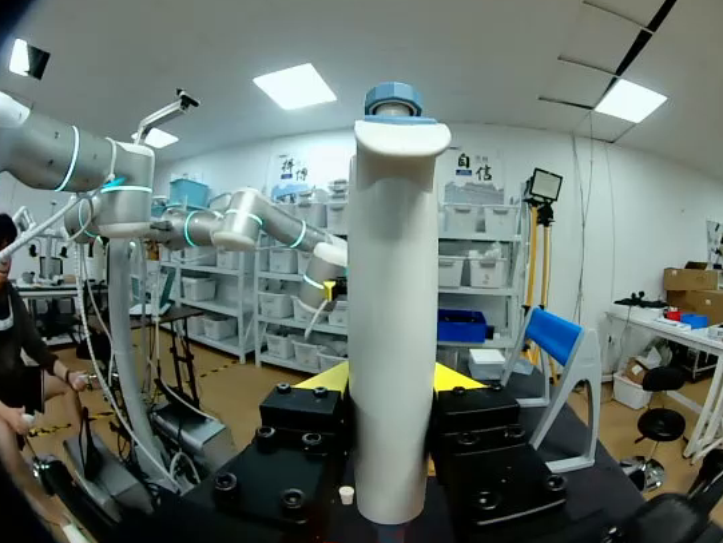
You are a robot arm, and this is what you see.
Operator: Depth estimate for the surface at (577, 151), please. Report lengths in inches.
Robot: Maybe 84.9 in.
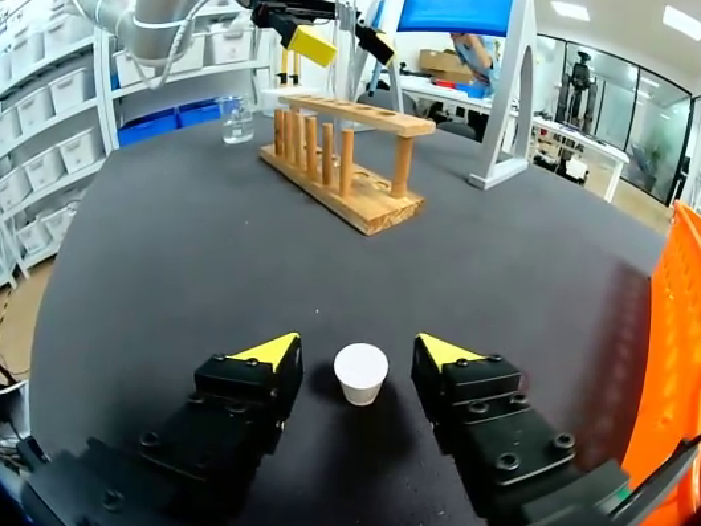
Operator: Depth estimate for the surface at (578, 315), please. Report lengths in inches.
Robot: Maybe 5.8 in.
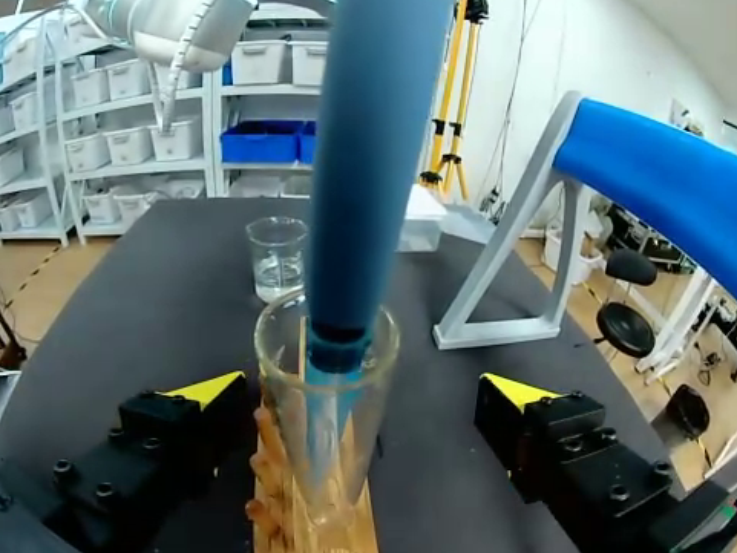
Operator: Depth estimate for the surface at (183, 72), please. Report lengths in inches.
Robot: Maybe 49.8 in.
